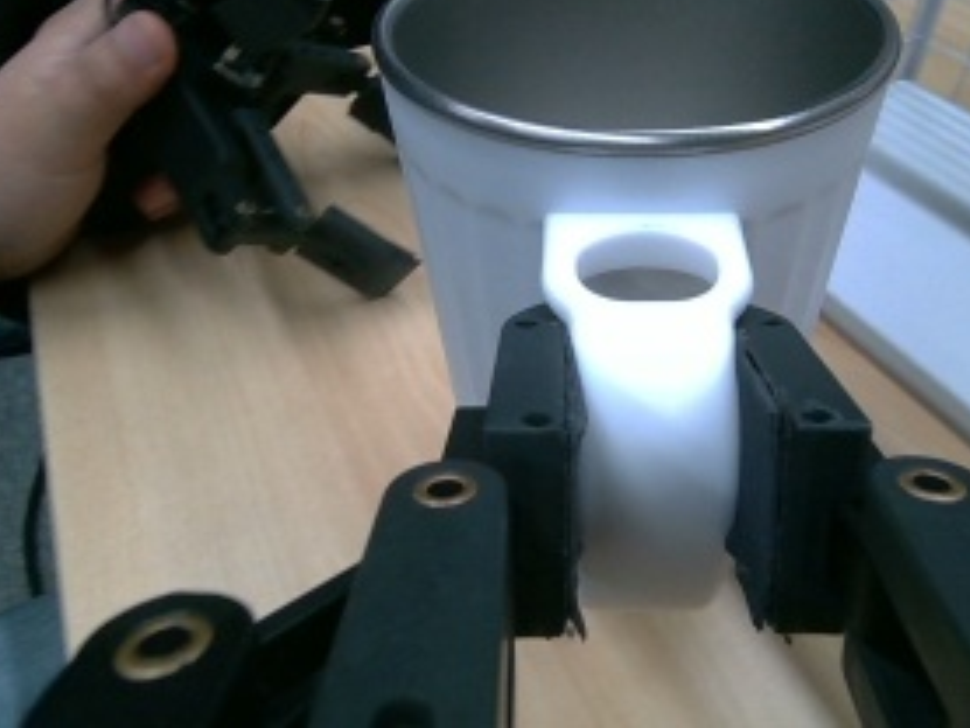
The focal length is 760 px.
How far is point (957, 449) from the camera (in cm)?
24.2
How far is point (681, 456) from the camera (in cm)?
8.2
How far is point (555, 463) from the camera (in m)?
0.070
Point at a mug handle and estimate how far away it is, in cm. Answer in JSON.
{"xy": [646, 274], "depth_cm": 10.7}
